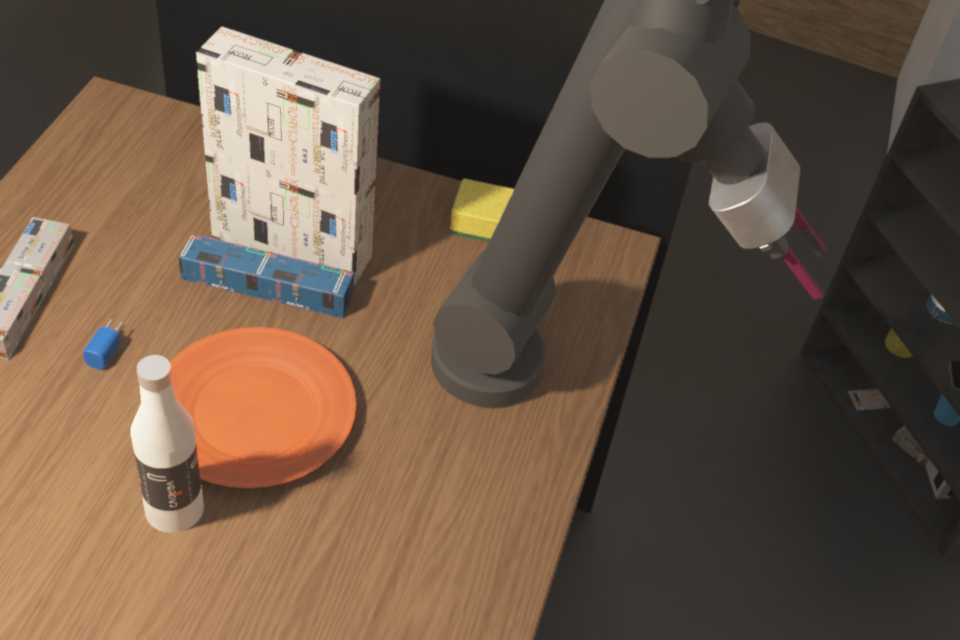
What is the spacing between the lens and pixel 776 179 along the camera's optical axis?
3.566ft

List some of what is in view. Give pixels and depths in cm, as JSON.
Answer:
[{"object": "bottle", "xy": [165, 451], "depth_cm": 120.0}]

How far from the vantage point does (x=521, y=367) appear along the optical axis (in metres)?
1.452

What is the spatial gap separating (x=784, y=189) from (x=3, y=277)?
0.903 m

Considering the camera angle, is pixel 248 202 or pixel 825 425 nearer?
pixel 248 202

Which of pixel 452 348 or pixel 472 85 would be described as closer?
pixel 452 348

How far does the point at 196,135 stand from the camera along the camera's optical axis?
1722mm

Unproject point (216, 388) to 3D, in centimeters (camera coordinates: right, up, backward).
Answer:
(-29.9, -7.8, -142.8)

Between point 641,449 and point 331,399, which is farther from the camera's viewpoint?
point 641,449

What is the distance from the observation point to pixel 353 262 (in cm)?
152.5

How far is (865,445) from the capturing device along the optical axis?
269.2 centimetres

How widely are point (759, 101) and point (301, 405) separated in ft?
7.815

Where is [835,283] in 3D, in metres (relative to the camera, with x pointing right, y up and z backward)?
(0.755, 0.078, -2.670)

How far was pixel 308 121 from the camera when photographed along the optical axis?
1.393m

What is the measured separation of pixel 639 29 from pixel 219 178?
67.0cm

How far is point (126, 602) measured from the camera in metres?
1.244

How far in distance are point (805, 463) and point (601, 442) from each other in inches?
21.85

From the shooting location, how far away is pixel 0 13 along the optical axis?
3.415 meters
